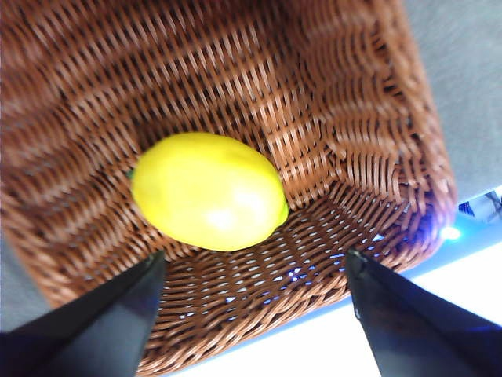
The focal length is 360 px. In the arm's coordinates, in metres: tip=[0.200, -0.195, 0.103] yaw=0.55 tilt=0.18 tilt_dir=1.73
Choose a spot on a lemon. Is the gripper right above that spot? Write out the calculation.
Lemon: pixel (208, 191)
Where the gripper would land: (251, 229)
Gap right in the image ~ -0.019 m
Gap up in the image ~ 0.020 m
Image right, in the arm's axes = (cos(yaw), sin(yaw)) = (cos(0.55), sin(0.55)) = (0.853, 0.523)
Image up, in the arm's axes = (-sin(yaw), cos(yaw)) = (-0.523, 0.853)
Move = gap right * image right + gap up * image up = -0.019 * (0.853, 0.523) + 0.020 * (-0.523, 0.853) = (-0.027, 0.007) m
New position = tip + move = (0.200, -0.195) + (-0.027, 0.007) = (0.173, -0.188) m
Length of the move = sqrt((-0.027)**2 + 0.007**2) = 0.028 m
Lined up (within 0.02 m)? 0.028 >= 0.02, so no
